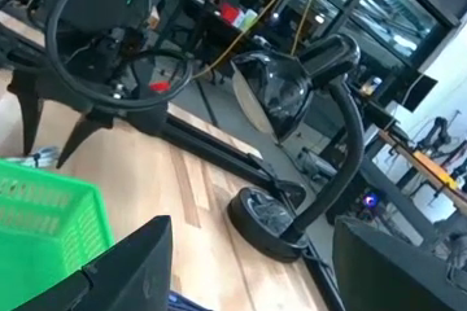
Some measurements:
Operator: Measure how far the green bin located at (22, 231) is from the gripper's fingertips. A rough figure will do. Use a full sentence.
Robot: The distance from the fingertips to the green bin located at (22, 231) is 286 mm.
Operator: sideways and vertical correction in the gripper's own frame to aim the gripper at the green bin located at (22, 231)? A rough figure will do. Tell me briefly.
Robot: Shift 170 mm left and 112 mm down.
